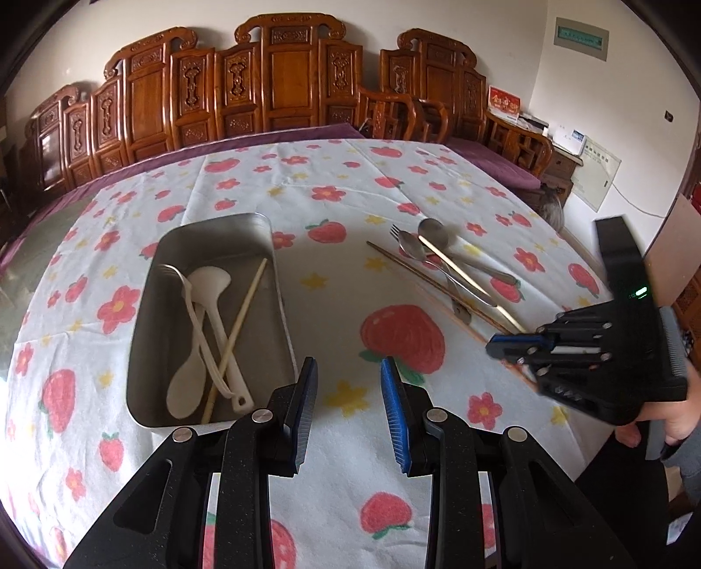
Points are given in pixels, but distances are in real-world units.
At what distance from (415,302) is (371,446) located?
14.9 centimetres

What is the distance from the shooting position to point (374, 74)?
40.16 inches

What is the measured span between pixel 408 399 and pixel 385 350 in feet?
0.459

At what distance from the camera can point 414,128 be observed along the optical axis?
71.9cm

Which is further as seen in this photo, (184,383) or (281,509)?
(184,383)

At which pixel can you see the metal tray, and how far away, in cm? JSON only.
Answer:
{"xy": [210, 237], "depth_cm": 25.9}

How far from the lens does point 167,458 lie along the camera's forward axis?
0.052 metres

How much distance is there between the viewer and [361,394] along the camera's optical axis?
0.662 feet

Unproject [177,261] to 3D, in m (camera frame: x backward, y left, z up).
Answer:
(-0.247, 0.187, 0.039)

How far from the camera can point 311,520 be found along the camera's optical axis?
133 millimetres

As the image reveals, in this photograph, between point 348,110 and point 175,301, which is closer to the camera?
point 175,301

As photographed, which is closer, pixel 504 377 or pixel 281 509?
pixel 281 509

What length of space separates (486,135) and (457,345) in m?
1.625

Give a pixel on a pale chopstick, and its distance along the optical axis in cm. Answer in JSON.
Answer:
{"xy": [239, 324], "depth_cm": 22.3}

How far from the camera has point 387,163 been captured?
20.69 inches

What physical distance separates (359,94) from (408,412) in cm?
138.0

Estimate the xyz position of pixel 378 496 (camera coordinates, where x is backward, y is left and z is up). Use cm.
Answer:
(-14.9, -1.9, -13.7)

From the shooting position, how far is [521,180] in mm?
927

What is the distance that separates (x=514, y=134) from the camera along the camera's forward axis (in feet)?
3.469
